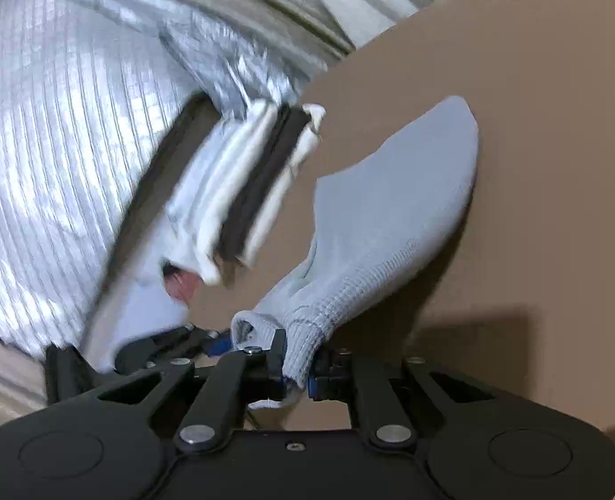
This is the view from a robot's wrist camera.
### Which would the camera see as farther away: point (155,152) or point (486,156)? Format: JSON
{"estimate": "point (155,152)"}

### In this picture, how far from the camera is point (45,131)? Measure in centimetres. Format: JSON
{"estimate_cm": 89.6}

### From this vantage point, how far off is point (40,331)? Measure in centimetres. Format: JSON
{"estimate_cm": 95.7}

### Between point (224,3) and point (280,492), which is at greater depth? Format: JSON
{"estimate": "point (224,3)"}

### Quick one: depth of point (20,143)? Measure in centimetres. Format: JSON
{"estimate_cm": 86.0}

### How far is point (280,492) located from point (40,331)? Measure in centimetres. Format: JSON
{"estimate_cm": 139.4}

